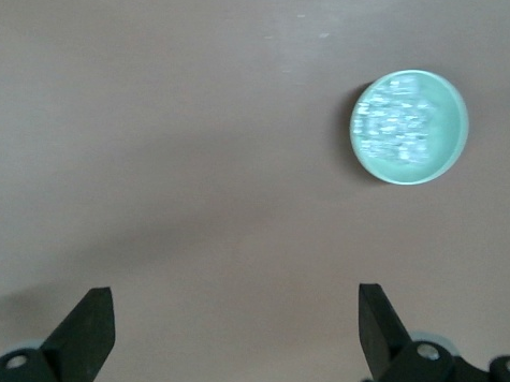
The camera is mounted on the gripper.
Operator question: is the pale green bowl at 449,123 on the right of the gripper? Yep.
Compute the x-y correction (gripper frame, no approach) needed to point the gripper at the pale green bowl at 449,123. Move the gripper 0.239 meters right and 0.041 meters up.
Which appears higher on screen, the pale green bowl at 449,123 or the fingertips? In the frame, the pale green bowl at 449,123 appears higher than the fingertips.
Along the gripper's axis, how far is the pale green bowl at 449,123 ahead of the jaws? About 0.346 meters, forward only.
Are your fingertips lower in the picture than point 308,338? Nope.
